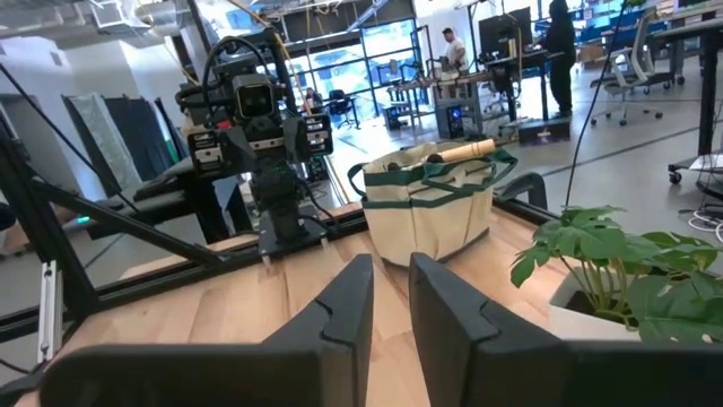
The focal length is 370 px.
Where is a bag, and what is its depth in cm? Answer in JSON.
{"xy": [427, 199], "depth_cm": 45.2}
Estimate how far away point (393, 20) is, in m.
5.123
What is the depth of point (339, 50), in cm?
512.6
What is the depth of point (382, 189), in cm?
48.2
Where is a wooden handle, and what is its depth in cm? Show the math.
Location: (472, 150)
Edges: (443, 158), (494, 145)
Size in pixels = √((494 − 443)² + (158 − 145)²) = 53 px
Actual size ≈ 7.4 cm
Depth = focal length × actual size / size in pixels = 370 × 7.4 / 53 = 51.7 cm
